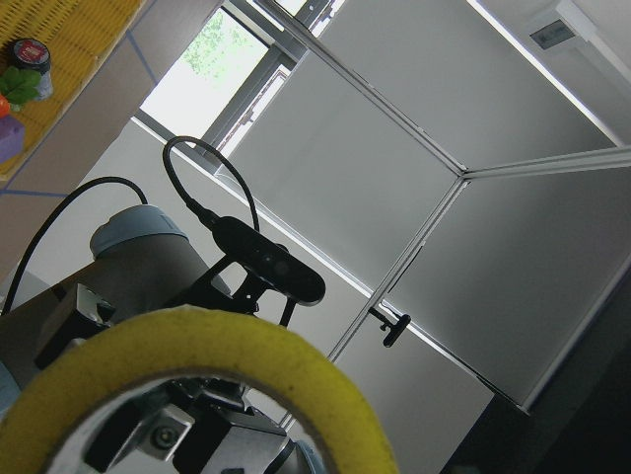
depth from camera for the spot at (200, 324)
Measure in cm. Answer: 11.1 cm
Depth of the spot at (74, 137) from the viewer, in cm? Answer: 105.0 cm
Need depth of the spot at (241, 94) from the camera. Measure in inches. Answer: 112.6 in
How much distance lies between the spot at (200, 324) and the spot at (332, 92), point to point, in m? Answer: 2.711 m
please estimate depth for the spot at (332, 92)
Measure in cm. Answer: 267.3 cm
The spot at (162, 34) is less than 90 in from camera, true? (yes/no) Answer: yes
